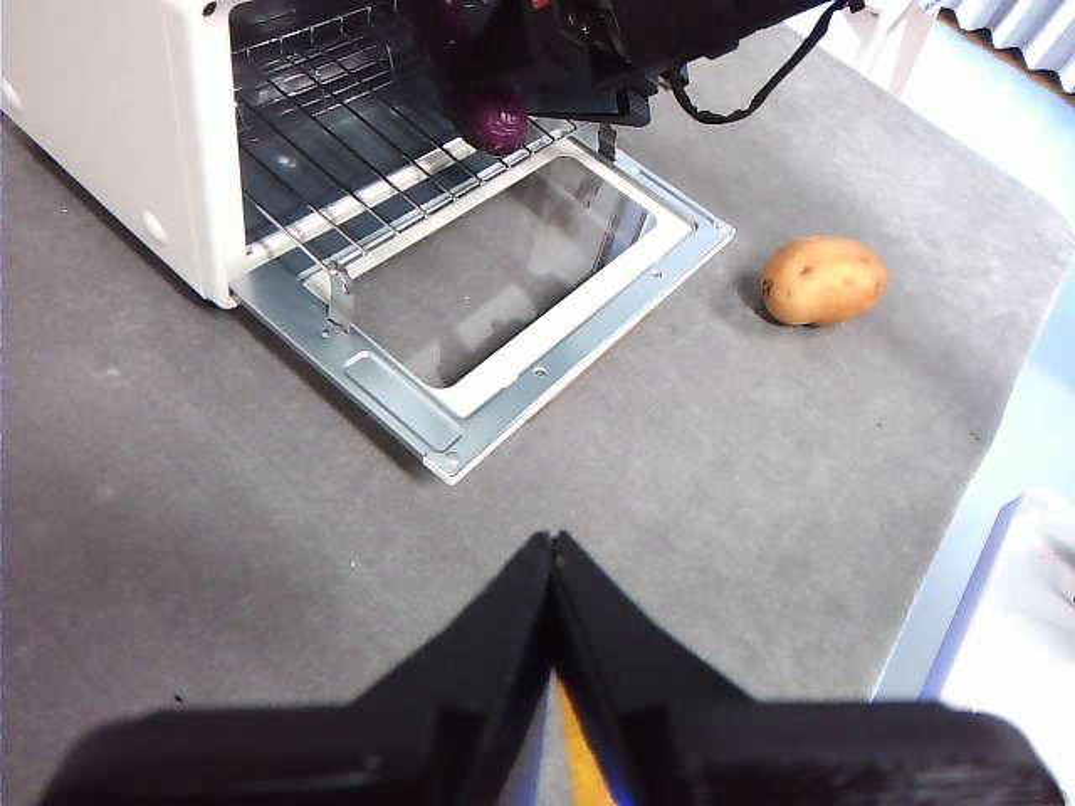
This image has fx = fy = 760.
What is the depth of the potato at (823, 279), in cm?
53.1
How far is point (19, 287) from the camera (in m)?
0.414
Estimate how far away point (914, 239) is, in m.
0.666
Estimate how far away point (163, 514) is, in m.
0.368
